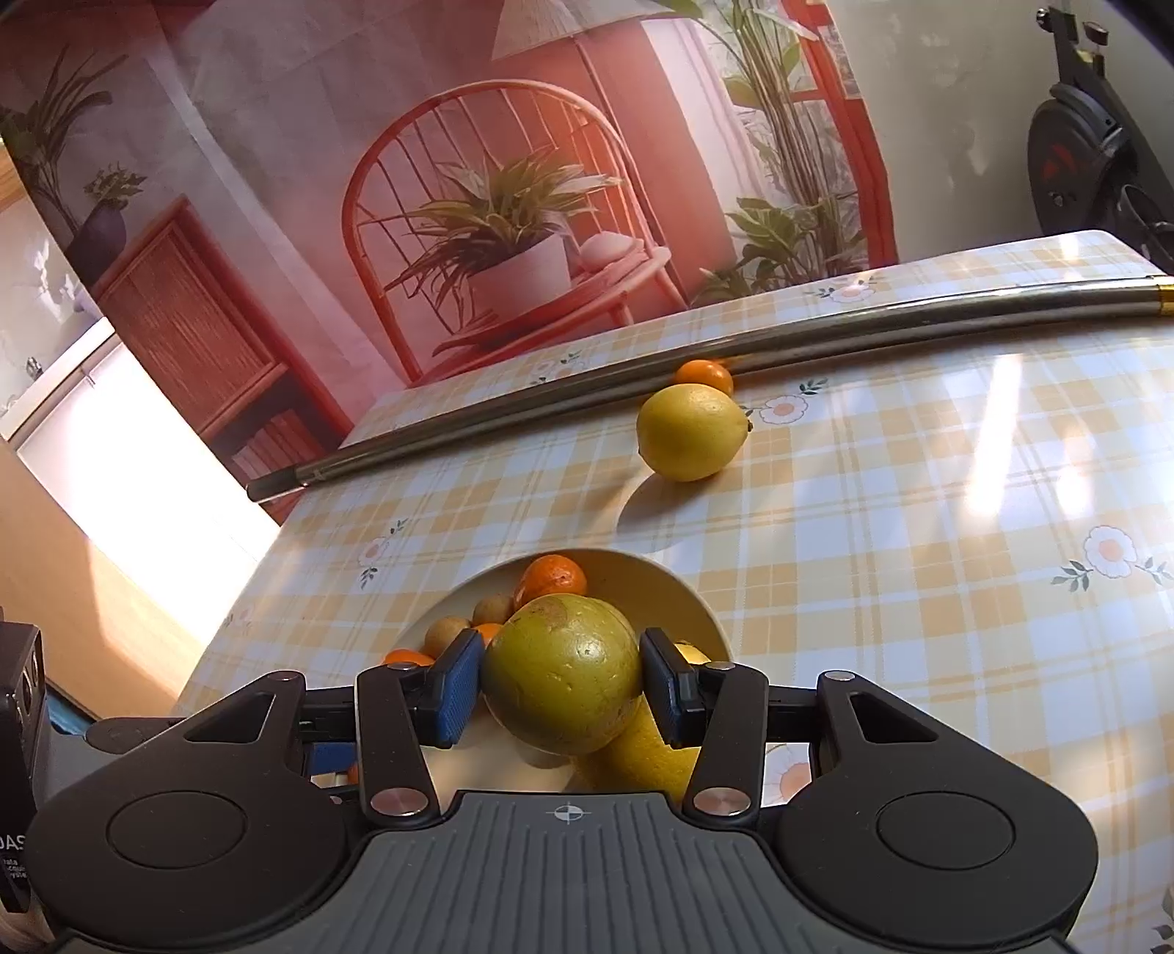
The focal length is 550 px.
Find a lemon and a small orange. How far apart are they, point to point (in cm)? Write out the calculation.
Lemon: pixel (690, 428), depth ≈ 28.3 cm
Small orange: pixel (552, 574), depth ≈ 25.9 cm
Offset in the image plane ≈ 10.4 cm
Depth offset = 28.3 - 25.9 = 2.4 cm
Total distance = √(offset in the image plane² + depth offset²) = √(10.4² + 2.4²) = 10.7 cm
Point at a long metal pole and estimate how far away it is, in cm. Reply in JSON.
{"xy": [1004, 310], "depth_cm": 25.6}
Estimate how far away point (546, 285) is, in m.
0.720
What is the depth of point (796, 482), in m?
0.279
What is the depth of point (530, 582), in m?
0.264
